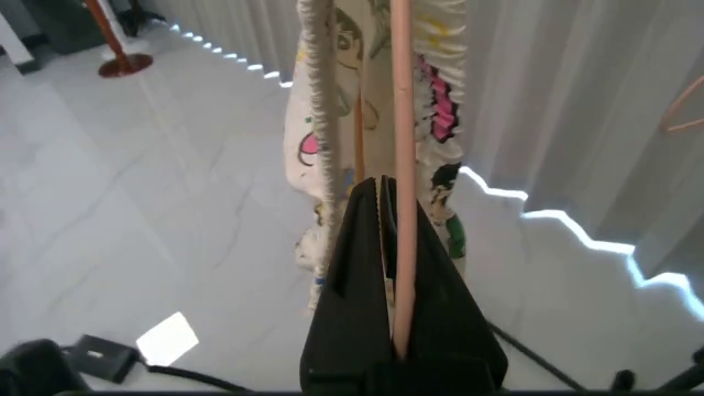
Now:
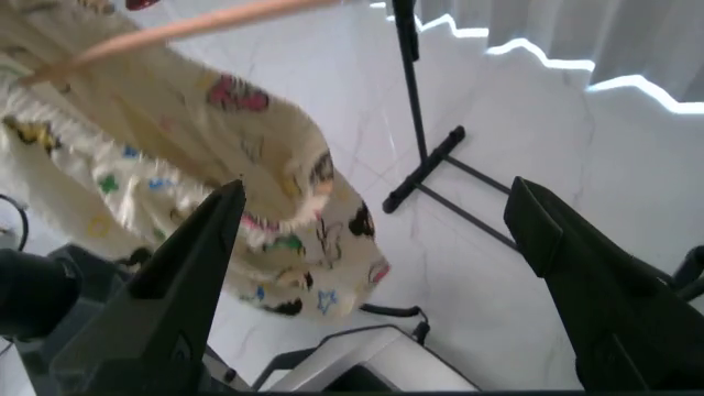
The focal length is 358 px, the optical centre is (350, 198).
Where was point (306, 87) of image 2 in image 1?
[269, 179]
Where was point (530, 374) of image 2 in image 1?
out of view
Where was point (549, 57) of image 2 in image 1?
[490, 186]
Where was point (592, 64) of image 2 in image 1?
[525, 195]
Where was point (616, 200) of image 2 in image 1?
[549, 321]
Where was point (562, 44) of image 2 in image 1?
[500, 176]
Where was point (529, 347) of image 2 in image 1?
out of view
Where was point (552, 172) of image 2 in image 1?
[494, 288]
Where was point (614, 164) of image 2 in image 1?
[545, 286]
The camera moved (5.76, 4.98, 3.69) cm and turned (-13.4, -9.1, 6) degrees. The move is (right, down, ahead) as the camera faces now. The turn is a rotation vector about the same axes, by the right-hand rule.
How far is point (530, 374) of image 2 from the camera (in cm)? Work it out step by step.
Same point in image 1: out of view, so can't triangulate
Depth by eye ≈ 84.8 cm
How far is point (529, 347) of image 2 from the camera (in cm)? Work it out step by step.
Same point in image 1: out of view, so can't triangulate
Depth by eye ≈ 87.8 cm
